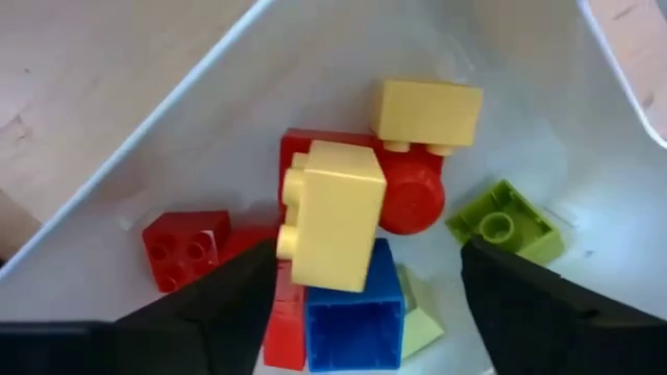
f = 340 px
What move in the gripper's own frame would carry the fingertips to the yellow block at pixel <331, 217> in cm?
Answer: 1.1 cm left, 1.8 cm up, 1.5 cm back
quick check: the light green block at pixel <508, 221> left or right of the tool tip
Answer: right
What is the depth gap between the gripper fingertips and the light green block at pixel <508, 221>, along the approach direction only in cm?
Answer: 2.5 cm
